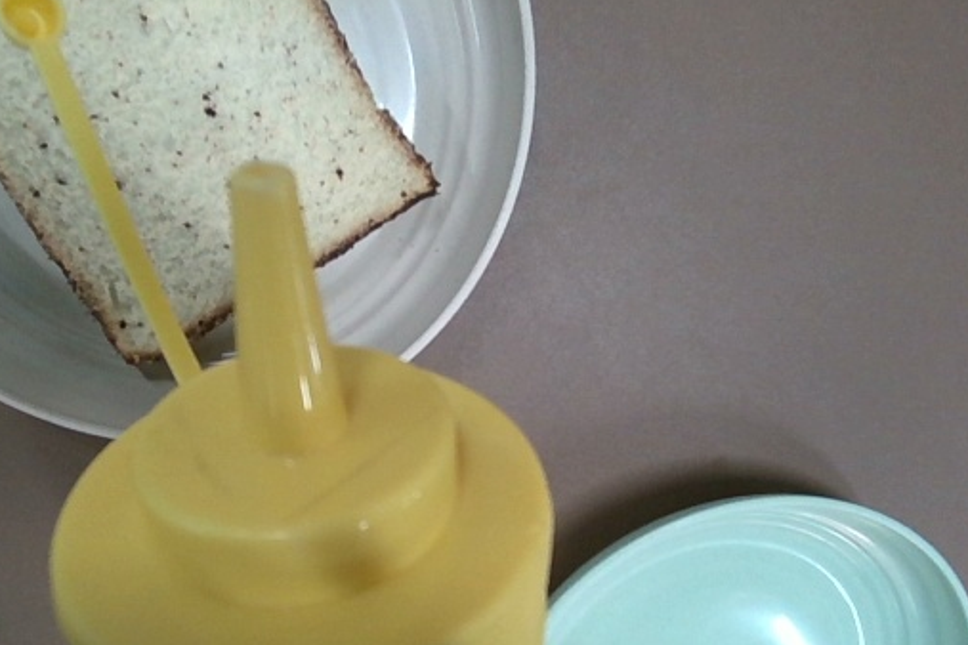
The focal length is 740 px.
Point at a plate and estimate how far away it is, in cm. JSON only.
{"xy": [793, 628], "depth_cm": 29.3}
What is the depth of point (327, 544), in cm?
7.2
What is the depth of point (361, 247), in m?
0.231
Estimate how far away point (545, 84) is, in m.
0.229
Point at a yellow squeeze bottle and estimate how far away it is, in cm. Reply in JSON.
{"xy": [302, 561], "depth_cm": 7.2}
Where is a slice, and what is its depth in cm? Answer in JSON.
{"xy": [209, 56], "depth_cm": 19.9}
